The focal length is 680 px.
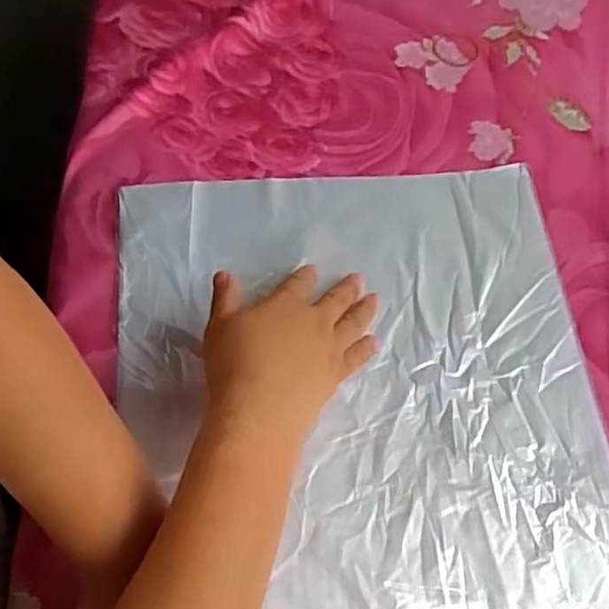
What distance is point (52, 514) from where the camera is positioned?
314 mm

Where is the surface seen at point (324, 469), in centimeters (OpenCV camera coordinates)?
(1.2, 10.3, 41.7)

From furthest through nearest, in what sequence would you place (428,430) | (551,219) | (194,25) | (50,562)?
(194,25) > (551,219) > (428,430) > (50,562)

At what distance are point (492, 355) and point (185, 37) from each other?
0.360 meters

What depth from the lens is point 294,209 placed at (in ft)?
1.654

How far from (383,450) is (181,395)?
131 millimetres

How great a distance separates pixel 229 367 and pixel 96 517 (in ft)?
0.314

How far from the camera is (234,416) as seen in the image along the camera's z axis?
325mm

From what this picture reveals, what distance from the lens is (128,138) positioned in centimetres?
52.4

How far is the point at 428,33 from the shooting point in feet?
1.969

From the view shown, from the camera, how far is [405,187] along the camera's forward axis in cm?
51.9

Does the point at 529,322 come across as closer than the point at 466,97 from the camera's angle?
Yes

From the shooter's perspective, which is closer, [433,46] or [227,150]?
[227,150]

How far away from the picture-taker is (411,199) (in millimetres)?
512

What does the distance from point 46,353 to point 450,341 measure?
0.869ft

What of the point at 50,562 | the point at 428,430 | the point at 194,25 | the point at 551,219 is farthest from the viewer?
the point at 194,25

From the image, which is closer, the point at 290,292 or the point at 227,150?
the point at 290,292

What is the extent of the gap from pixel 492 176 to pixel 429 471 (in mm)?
238

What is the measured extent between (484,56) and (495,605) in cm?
43.6

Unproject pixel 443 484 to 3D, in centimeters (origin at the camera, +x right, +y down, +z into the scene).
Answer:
(8.6, 11.2, 41.7)

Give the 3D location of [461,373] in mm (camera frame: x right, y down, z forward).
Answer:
(105, 47, 454)

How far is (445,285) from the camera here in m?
0.484

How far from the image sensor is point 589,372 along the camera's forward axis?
46.1 cm
